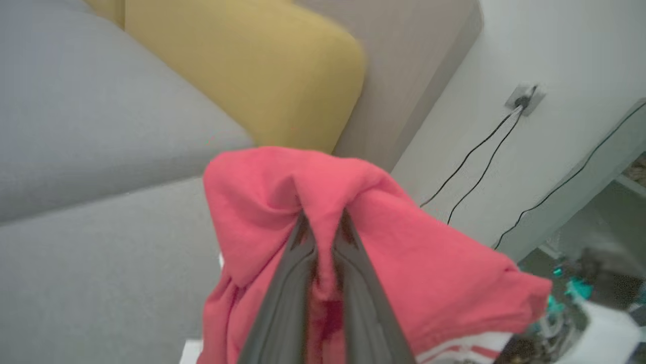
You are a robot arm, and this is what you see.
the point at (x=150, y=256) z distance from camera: 12.3 in.
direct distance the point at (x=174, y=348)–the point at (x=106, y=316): 3.0 in.
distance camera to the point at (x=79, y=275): 10.3 in.
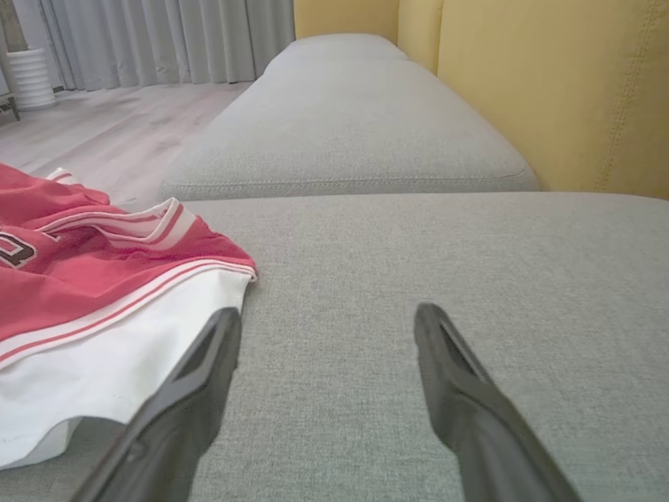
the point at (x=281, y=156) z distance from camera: 24.8 in.
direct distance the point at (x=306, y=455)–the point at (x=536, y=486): 5.2 in.
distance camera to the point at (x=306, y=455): 7.0 in.
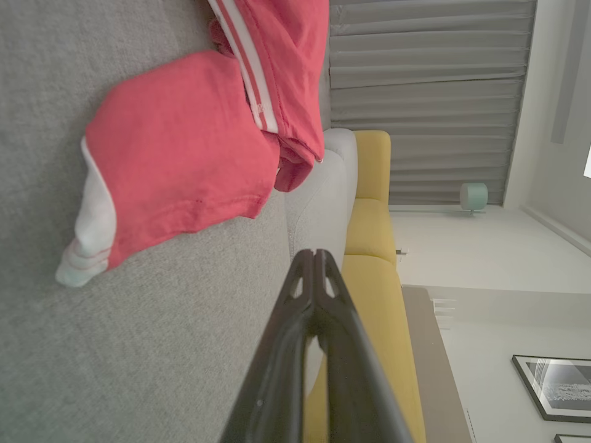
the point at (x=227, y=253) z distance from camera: 8.7 in.
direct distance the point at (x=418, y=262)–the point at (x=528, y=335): 33.4 in.
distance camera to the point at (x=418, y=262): 90.5 in.
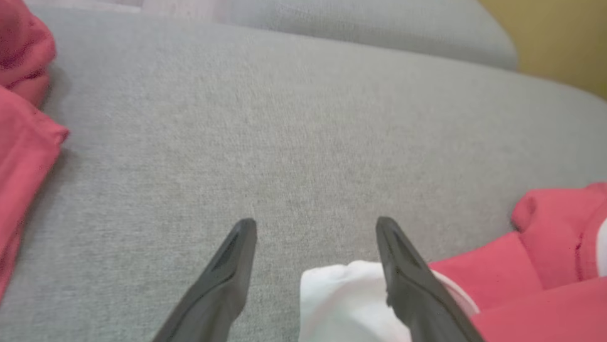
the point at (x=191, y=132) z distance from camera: 8.0 in.
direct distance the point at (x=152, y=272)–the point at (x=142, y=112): 4.3 in.
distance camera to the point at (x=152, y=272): 5.6 in.
